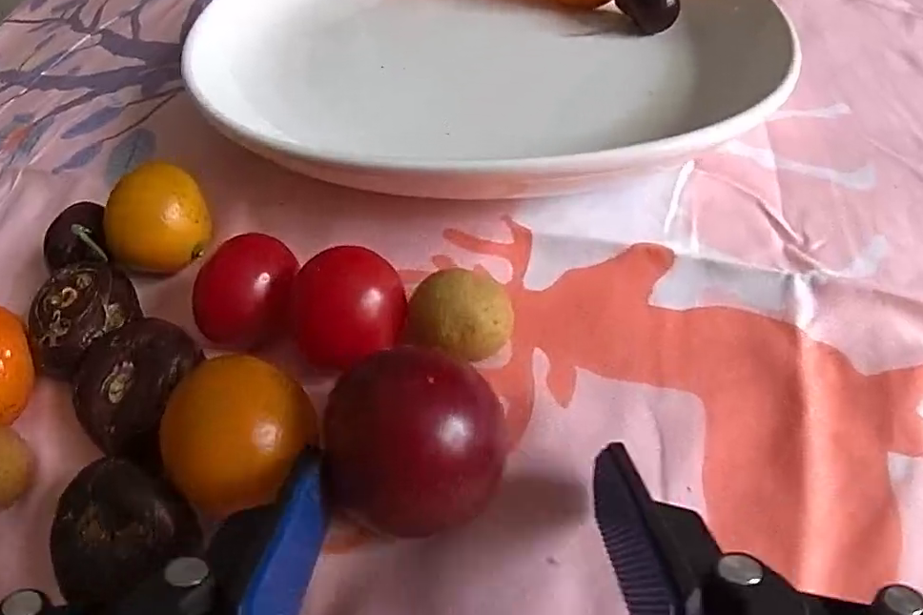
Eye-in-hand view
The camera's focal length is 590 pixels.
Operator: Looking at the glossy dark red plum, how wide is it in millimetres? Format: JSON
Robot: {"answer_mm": 37}
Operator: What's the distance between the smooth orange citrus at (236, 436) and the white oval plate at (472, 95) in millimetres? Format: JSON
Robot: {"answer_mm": 156}
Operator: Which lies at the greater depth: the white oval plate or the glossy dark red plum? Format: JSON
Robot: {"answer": "white oval plate"}
